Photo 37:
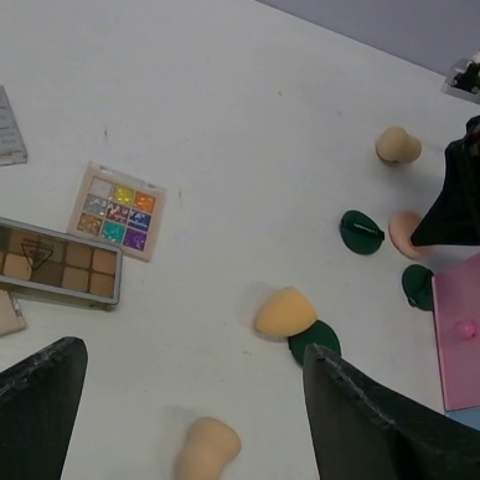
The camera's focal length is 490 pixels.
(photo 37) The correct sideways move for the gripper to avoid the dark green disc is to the left.
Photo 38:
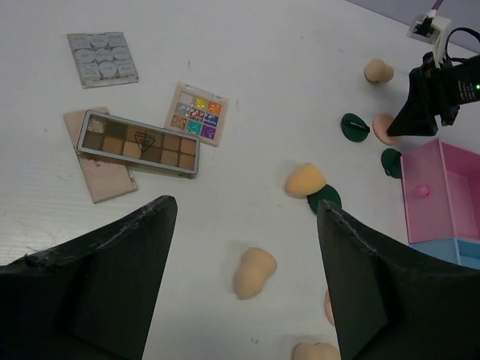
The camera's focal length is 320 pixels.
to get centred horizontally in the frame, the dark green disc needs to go left.
